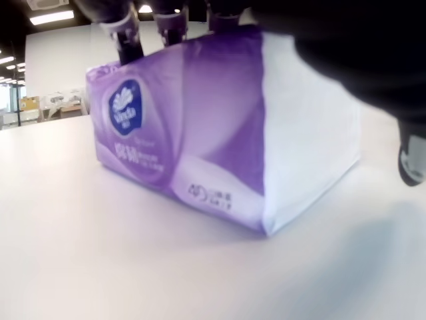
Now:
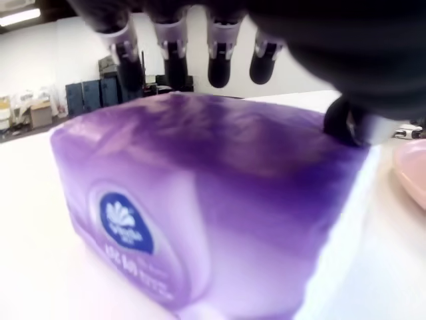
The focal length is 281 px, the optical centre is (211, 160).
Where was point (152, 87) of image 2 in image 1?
hidden
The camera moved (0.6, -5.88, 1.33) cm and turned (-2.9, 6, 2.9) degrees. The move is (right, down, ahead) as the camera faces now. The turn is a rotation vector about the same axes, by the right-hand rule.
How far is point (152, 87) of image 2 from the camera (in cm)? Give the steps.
In image 1: hidden, so can't triangulate
Depth by eye ≈ 573.3 cm
